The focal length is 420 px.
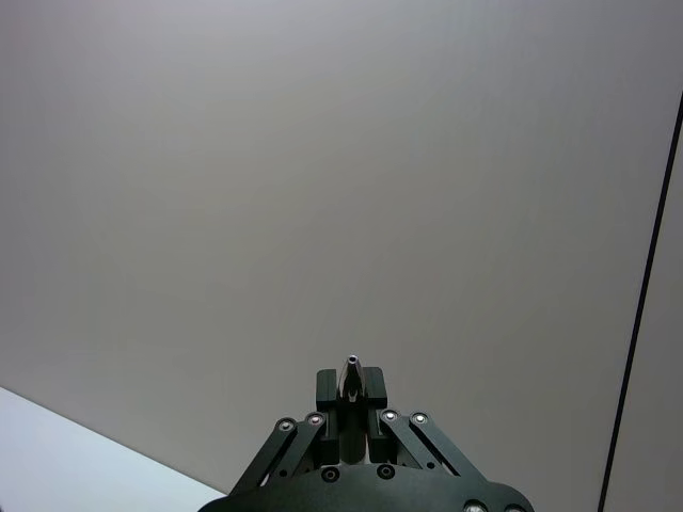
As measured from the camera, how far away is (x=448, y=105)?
1.309 feet

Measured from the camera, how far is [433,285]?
0.41 meters

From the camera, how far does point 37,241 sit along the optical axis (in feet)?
2.05

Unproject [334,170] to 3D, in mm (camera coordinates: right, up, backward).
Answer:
(-5, 92, -448)

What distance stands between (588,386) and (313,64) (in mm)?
410

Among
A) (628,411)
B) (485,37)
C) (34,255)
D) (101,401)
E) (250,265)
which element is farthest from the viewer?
(34,255)

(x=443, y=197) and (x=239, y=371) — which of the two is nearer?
(x=443, y=197)

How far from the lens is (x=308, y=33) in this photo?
1.462ft

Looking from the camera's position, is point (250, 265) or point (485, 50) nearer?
point (485, 50)

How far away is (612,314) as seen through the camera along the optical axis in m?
0.35

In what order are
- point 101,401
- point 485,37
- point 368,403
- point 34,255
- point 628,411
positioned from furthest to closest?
point 34,255 > point 101,401 > point 485,37 > point 628,411 > point 368,403

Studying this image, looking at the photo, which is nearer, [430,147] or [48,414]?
[430,147]

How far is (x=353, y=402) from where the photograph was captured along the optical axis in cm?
14.4

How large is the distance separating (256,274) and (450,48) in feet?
1.02

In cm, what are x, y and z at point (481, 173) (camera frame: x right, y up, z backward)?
(13.3, 7.8, -39.1)

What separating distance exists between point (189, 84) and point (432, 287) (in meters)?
0.37

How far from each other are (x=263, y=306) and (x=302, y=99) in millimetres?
235

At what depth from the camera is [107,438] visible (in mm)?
574

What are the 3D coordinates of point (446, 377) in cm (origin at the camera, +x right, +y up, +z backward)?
(10.4, -11.7, -40.6)

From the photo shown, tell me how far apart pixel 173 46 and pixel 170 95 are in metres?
0.06

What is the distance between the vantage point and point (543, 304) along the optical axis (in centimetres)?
37.4

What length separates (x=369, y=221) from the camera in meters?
0.44

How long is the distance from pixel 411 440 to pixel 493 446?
32.0 cm
